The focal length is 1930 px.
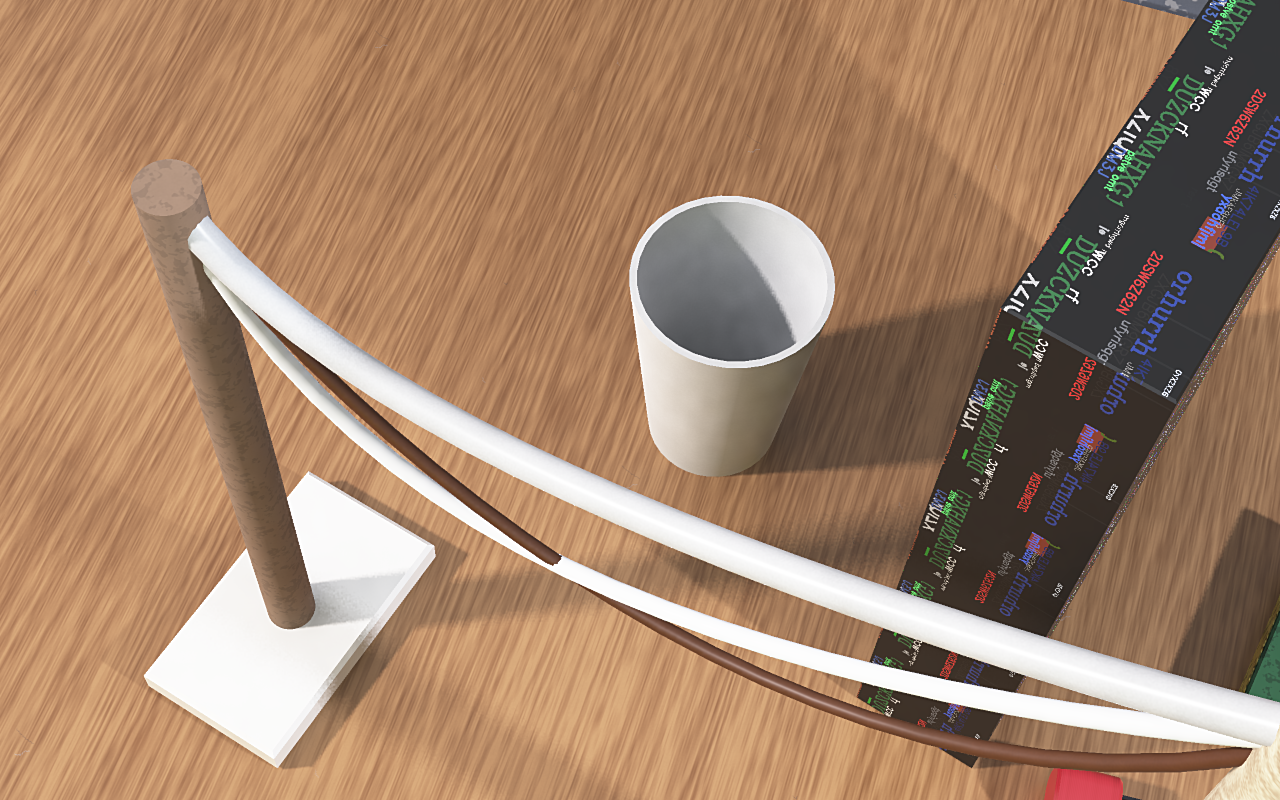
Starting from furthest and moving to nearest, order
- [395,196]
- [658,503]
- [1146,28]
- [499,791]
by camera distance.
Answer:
[1146,28] > [395,196] > [499,791] > [658,503]

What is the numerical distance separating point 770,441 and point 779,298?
2.64 inches

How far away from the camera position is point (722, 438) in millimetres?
809

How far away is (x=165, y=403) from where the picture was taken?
0.857 metres

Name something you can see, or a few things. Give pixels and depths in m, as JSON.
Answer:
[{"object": "box", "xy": [1099, 355], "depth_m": 0.531}]

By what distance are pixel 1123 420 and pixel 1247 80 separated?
118 mm

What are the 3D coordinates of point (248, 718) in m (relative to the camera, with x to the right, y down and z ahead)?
(-0.156, 0.127, 0.770)

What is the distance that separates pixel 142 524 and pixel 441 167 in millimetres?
226

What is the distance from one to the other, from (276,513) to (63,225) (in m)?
0.270

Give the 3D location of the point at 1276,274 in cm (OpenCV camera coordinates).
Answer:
(30.2, -5.9, 91.4)

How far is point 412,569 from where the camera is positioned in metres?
0.806

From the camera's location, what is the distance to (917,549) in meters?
0.673

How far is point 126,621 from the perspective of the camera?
805 mm

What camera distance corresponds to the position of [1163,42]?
98.2 centimetres

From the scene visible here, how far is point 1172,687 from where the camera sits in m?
0.443

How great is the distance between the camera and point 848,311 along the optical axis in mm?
894

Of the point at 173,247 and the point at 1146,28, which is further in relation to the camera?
the point at 1146,28

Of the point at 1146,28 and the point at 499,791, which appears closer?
the point at 499,791
